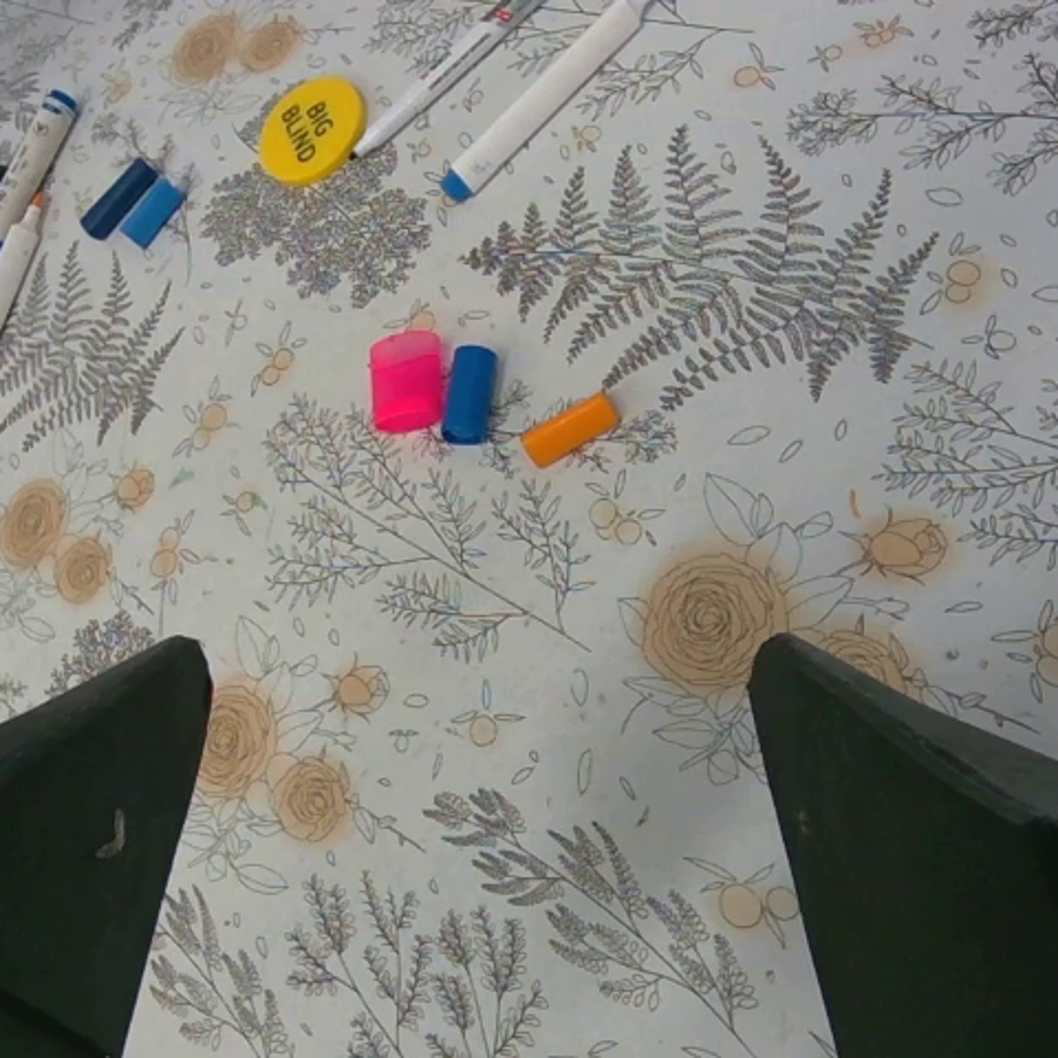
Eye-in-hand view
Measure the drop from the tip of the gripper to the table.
0.139 m.
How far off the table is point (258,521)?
0.000 m.
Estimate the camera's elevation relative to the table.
0.274 m.
